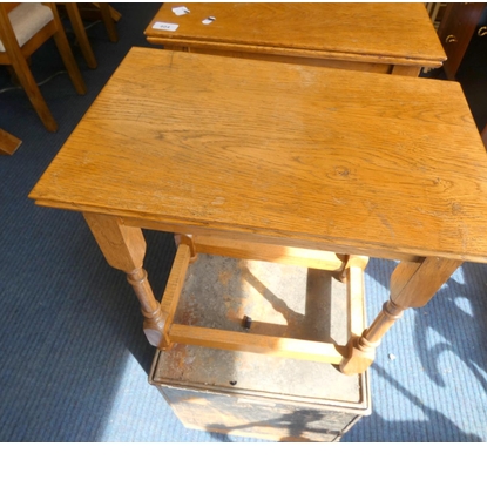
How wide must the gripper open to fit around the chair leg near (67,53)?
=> 1.4 inches.
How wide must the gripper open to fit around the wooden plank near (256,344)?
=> 1.3 inches.
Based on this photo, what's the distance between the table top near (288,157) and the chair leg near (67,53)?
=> 50.3 inches.
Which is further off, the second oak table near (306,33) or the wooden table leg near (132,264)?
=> The second oak table.
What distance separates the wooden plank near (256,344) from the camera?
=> 35.9 inches.
